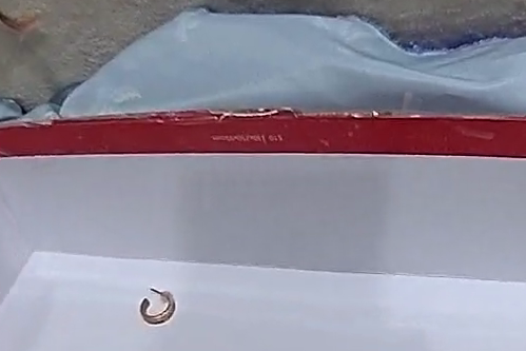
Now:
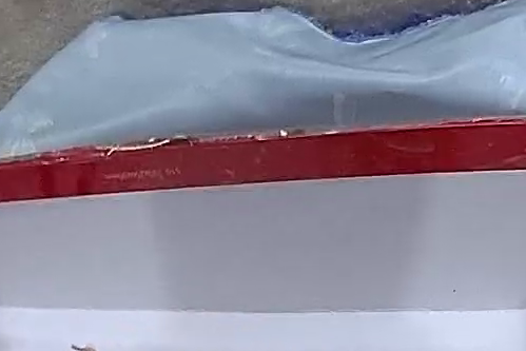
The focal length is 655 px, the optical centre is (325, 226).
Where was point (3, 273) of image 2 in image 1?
[89, 222]
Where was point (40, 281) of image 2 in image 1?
[125, 231]
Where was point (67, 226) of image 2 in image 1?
[167, 180]
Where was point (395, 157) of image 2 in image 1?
[463, 141]
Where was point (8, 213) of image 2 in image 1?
[113, 164]
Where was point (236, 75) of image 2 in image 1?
[320, 69]
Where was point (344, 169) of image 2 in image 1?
[420, 147]
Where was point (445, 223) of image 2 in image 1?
[494, 201]
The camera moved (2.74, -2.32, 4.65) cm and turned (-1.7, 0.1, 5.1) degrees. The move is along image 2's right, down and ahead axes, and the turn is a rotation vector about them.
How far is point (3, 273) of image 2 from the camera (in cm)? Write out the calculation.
Same point in image 1: (89, 222)
Lens distortion: too large to triangulate
Estimated depth: about 28.0 cm
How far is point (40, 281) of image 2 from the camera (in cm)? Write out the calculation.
Same point in image 1: (125, 231)
Lens distortion: too large to triangulate
Estimated depth: about 27.9 cm
